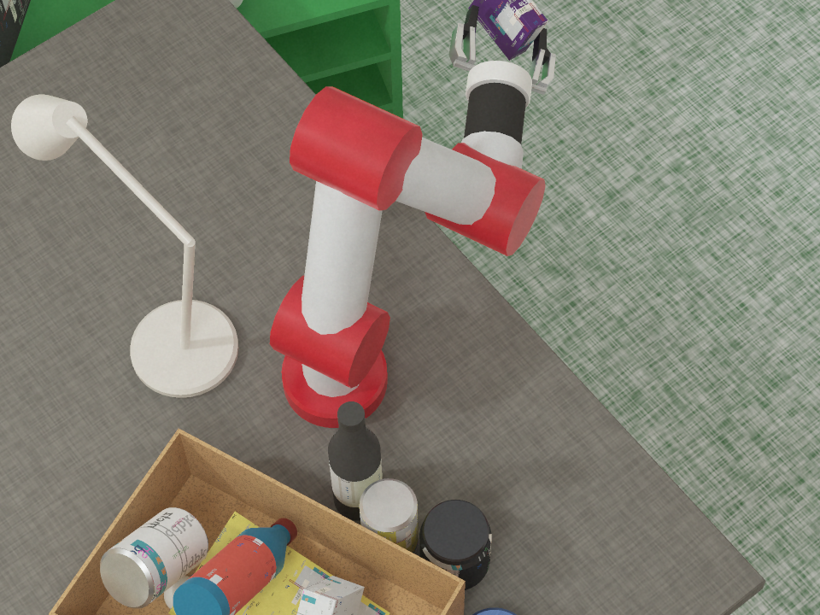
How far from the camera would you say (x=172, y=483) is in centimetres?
219.1

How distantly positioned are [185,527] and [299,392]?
267 mm

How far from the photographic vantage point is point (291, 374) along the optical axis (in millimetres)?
2264

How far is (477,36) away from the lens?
3.579 meters

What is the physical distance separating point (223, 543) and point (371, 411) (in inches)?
10.63

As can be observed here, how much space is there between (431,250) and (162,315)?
0.356m

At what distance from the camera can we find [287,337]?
214.9 centimetres

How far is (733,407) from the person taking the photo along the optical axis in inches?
125.23

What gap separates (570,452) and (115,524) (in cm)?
55.8

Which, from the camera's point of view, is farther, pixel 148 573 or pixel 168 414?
pixel 168 414

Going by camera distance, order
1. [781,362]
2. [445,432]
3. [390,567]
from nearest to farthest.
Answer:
[390,567] < [445,432] < [781,362]

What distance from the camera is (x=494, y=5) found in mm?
2276

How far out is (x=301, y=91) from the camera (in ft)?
8.254

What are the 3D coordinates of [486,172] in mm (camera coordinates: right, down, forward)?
(88, -155, 2109)

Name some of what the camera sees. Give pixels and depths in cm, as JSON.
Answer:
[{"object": "bottle", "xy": [353, 459], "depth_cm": 207.2}]

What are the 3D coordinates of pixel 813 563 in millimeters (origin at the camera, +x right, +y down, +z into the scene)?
(666, 422, 3040)

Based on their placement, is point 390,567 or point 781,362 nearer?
point 390,567

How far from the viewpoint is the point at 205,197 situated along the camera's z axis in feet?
7.984
